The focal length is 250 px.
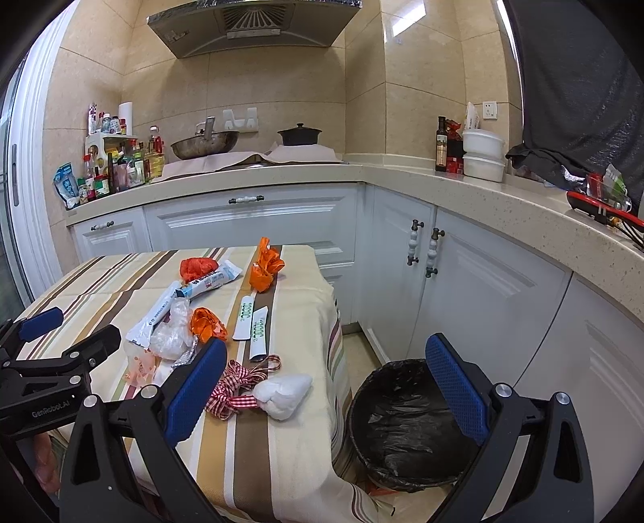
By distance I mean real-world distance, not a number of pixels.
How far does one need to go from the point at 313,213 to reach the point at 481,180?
0.639 metres

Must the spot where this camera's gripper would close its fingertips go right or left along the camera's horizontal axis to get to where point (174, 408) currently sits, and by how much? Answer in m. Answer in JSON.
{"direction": "left", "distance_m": 0.051}

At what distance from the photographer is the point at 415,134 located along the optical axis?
0.863 meters

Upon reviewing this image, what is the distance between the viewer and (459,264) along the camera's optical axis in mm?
455

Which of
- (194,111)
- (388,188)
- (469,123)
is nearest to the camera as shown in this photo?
(388,188)

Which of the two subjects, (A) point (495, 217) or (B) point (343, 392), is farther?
(B) point (343, 392)

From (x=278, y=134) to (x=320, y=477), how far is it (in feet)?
4.540

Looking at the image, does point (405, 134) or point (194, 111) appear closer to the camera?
point (405, 134)

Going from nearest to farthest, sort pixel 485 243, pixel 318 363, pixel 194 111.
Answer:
pixel 318 363
pixel 485 243
pixel 194 111

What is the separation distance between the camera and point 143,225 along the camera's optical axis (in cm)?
68.8

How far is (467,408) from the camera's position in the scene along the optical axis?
0.067 meters

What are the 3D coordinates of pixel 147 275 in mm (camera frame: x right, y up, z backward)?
(-386, -10, -438)

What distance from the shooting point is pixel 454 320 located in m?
0.481

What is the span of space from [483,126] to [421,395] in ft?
3.559

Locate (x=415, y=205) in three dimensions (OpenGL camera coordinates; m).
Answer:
(0.225, 0.162, -0.576)

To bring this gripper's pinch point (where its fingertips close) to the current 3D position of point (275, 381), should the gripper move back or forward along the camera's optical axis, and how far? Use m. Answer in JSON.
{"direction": "forward", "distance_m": 0.061}

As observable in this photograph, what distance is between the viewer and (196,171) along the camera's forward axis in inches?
30.38

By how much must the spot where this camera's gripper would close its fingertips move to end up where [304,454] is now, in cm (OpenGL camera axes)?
(-1.8, -11.1, -2.9)

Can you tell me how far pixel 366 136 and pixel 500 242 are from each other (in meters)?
0.877

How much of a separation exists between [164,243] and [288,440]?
82.9 cm

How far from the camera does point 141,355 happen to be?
201mm

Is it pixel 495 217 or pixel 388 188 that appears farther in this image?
pixel 388 188

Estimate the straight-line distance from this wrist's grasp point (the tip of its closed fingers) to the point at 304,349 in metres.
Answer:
0.157

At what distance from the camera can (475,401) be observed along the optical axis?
64mm

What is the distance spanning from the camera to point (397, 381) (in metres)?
0.460

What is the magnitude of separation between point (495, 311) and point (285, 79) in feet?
4.604

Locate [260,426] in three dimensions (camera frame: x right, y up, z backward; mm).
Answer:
(-57, -137, -181)
